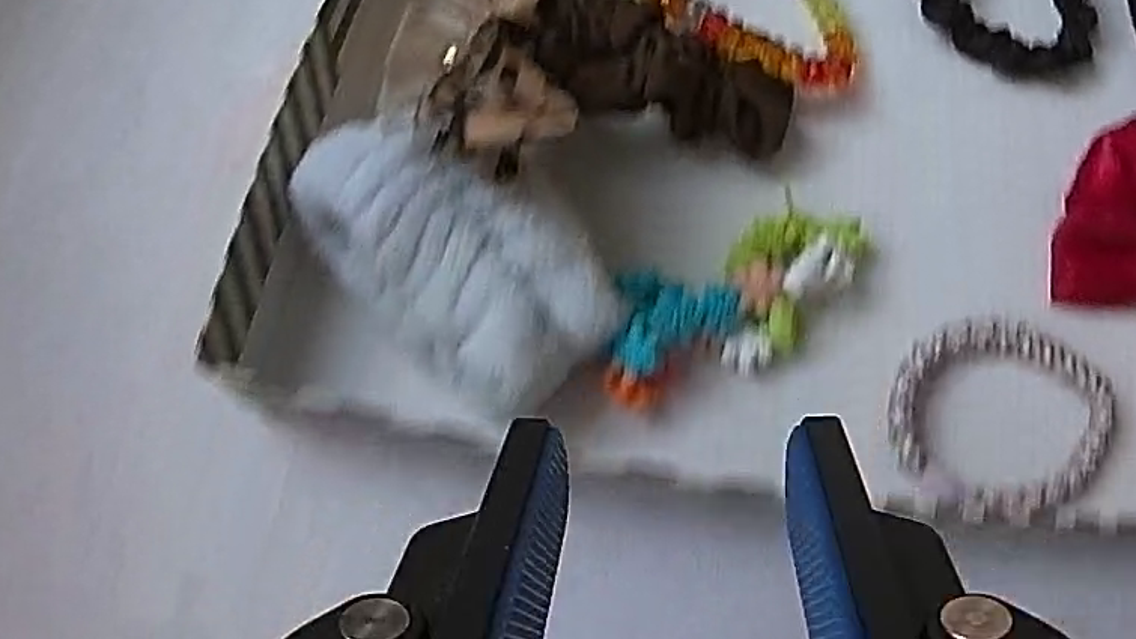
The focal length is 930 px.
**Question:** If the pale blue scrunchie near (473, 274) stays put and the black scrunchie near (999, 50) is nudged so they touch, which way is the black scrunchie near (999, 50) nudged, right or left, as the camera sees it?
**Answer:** Left.

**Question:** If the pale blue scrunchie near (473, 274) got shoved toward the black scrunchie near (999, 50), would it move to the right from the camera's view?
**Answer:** Yes.

